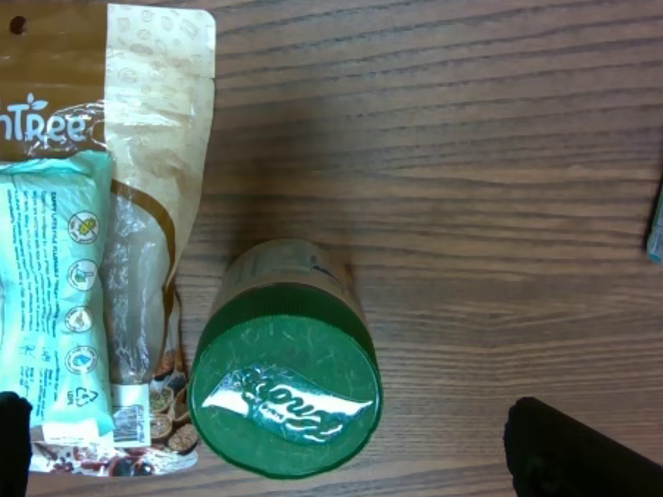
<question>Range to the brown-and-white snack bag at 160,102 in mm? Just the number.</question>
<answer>193</answer>
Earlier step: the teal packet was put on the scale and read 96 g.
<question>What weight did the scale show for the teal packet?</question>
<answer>The scale showed 96 g for the teal packet.</answer>
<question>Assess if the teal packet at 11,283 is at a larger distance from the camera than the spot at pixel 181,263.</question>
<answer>No.</answer>
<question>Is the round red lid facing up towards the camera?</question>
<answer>The round lid facing the camera is green, not red.</answer>
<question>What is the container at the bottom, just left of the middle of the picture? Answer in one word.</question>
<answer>Jar</answer>
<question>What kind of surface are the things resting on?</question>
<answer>A brown wood-grain surface</answer>
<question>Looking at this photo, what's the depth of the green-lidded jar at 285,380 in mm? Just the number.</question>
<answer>152</answer>
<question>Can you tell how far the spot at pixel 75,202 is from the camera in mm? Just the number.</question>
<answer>174</answer>
